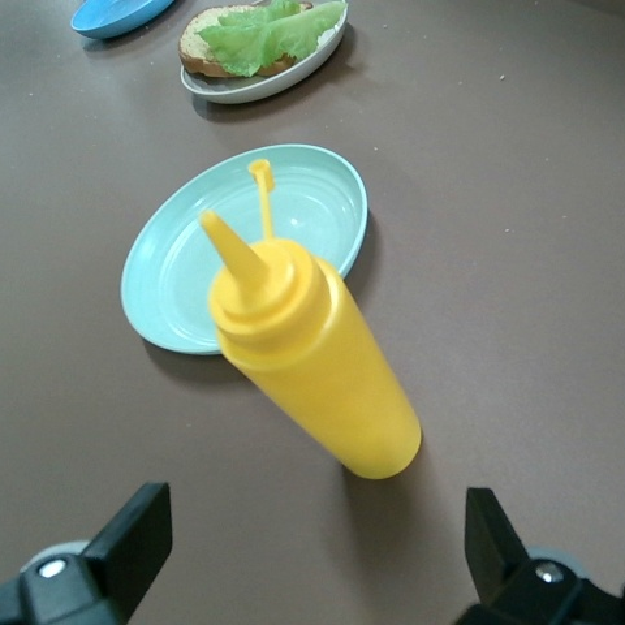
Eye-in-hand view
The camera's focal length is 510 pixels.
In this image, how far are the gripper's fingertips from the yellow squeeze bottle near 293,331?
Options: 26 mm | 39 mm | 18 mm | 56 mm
56 mm
